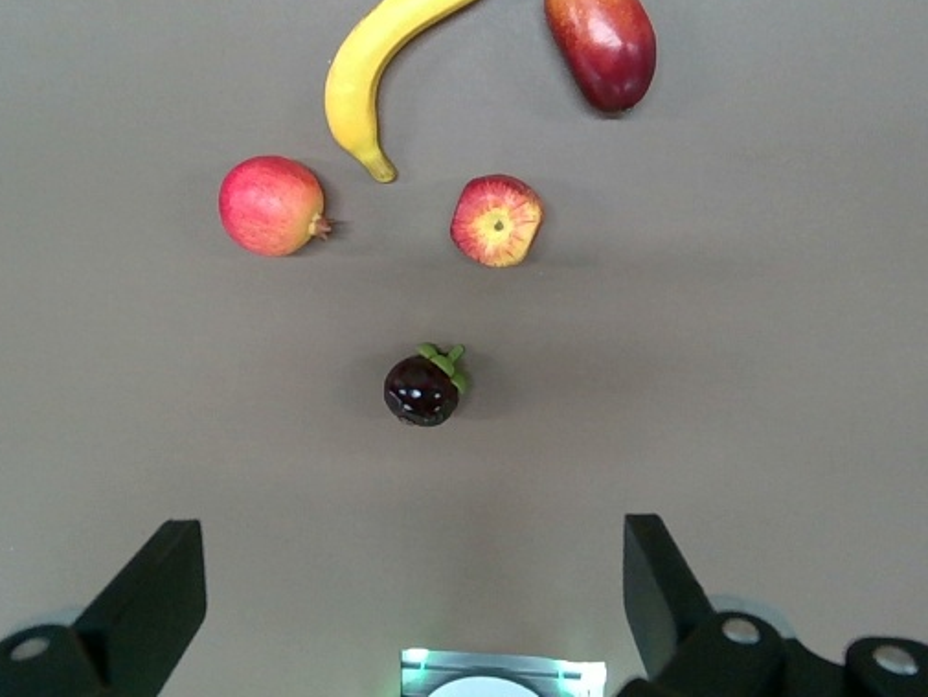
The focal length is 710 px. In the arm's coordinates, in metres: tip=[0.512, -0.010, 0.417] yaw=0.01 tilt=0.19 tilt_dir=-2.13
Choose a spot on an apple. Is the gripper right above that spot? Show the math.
Apple: at (497, 221)
Spot straight below the gripper: (500, 225)
Gap right in the image ~ -0.003 m
Gap up in the image ~ 0.003 m
Image right, in the arm's axes = (cos(yaw), sin(yaw)) = (cos(0.01), sin(0.01)) = (1.000, 0.010)
Image up, in the arm's axes = (-sin(yaw), cos(yaw)) = (-0.010, 1.000)
Move = gap right * image right + gap up * image up = -0.003 * (1.000, 0.010) + 0.003 * (-0.010, 1.000) = (-0.003, 0.003) m
Target = tip + move = (0.512, -0.010) + (-0.003, 0.003) = (0.509, -0.007) m
Distance to move = sqrt((-0.003)**2 + 0.003**2) = 0.004 m
Lined up (within 0.02 m)? 0.004 < 0.02, so yes
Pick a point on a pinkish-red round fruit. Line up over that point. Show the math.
Pinkish-red round fruit: at (272, 203)
Spot straight below the gripper: (500, 225)
Gap right in the image ~ -0.166 m
Gap up in the image ~ 0.018 m
Image right, in the arm's axes = (cos(yaw), sin(yaw)) = (cos(0.01), sin(0.01)) = (1.000, 0.010)
Image up, in the arm's axes = (-sin(yaw), cos(yaw)) = (-0.010, 1.000)
Move = gap right * image right + gap up * image up = -0.166 * (1.000, 0.010) + 0.018 * (-0.010, 1.000) = (-0.166, 0.016) m
Target = tip + move = (0.512, -0.010) + (-0.166, 0.016) = (0.346, 0.006) m
Distance to move = sqrt((-0.166)**2 + 0.016**2) = 0.167 m
Lined up before the move (within 0.02 m)? 0.167 >= 0.02, so no
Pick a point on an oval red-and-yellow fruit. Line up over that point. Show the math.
Oval red-and-yellow fruit: at (601, 24)
Spot straight below the gripper: (500, 225)
Gap right in the image ~ 0.068 m
Gap up in the image ~ 0.137 m
Image right, in the arm's axes = (cos(yaw), sin(yaw)) = (cos(0.01), sin(0.01)) = (1.000, 0.010)
Image up, in the arm's axes = (-sin(yaw), cos(yaw)) = (-0.010, 1.000)
Move = gap right * image right + gap up * image up = 0.068 * (1.000, 0.010) + 0.137 * (-0.010, 1.000) = (0.067, 0.138) m
Target = tip + move = (0.512, -0.010) + (0.067, 0.138) = (0.579, 0.128) m
Distance to move = sqrt(0.067**2 + 0.138**2) = 0.153 m
Lined up before the move (within 0.02 m)? 0.153 >= 0.02, so no
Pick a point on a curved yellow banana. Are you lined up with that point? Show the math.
Curved yellow banana: at (364, 54)
Spot straight below the gripper: (500, 225)
Gap right in the image ~ -0.099 m
Gap up in the image ~ 0.122 m
Image right, in the arm's axes = (cos(yaw), sin(yaw)) = (cos(0.01), sin(0.01)) = (1.000, 0.010)
Image up, in the arm's axes = (-sin(yaw), cos(yaw)) = (-0.010, 1.000)
Move = gap right * image right + gap up * image up = -0.099 * (1.000, 0.010) + 0.122 * (-0.010, 1.000) = (-0.100, 0.121) m
Target = tip + move = (0.512, -0.010) + (-0.100, 0.121) = (0.412, 0.111) m
Distance to move = sqrt((-0.100)**2 + 0.121**2) = 0.157 m
Lined up (within 0.02 m)? 0.157 >= 0.02, so no
